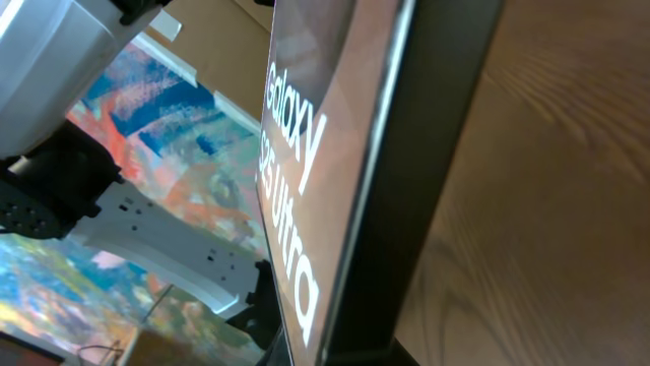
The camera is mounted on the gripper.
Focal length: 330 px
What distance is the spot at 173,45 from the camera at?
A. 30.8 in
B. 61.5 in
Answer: A. 30.8 in
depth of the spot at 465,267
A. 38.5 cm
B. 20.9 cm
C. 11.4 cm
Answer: A. 38.5 cm
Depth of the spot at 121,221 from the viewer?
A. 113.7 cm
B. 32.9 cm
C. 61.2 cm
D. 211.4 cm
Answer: B. 32.9 cm
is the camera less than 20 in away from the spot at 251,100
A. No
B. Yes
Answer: A. No
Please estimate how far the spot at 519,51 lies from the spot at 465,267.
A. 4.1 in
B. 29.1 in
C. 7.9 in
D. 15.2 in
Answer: D. 15.2 in
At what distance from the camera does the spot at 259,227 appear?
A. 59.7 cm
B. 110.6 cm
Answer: B. 110.6 cm
